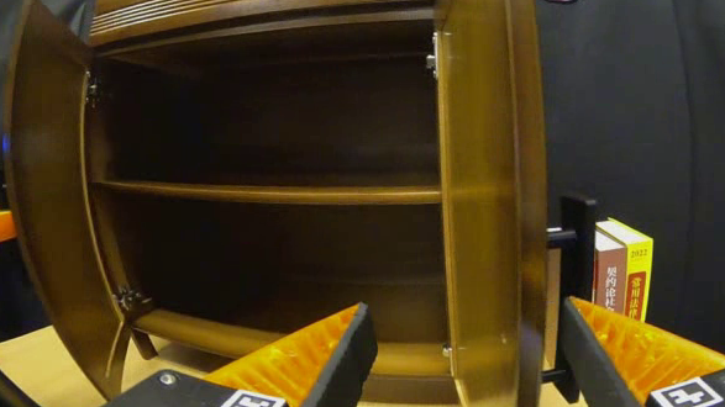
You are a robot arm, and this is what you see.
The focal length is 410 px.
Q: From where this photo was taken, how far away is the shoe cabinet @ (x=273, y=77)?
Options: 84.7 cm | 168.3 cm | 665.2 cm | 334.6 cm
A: 84.7 cm
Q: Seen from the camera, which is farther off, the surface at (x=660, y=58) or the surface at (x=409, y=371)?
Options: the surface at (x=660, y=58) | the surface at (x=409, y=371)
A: the surface at (x=660, y=58)
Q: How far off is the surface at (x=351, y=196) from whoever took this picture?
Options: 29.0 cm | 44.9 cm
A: 44.9 cm
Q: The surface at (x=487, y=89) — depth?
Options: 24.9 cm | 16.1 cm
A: 16.1 cm
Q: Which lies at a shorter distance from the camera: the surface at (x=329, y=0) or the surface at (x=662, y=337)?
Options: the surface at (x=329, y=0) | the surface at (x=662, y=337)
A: the surface at (x=662, y=337)
